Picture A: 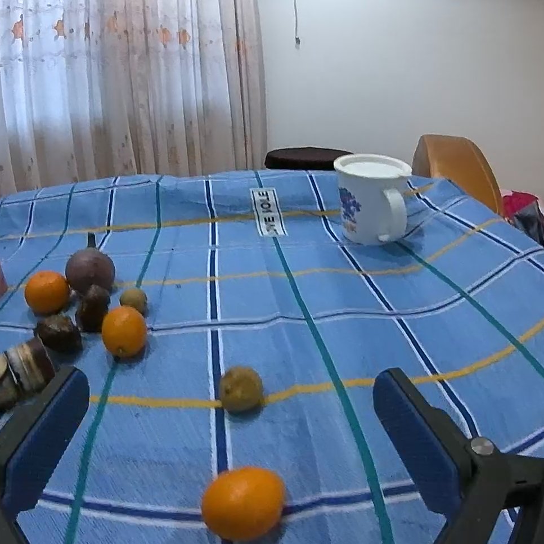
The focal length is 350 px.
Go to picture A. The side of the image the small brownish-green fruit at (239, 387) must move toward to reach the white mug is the right.
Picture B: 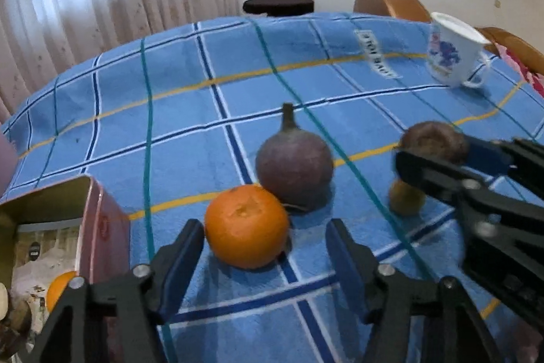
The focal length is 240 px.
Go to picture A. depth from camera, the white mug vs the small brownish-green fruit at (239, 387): farther
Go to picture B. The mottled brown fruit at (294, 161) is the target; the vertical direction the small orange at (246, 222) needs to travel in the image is up.
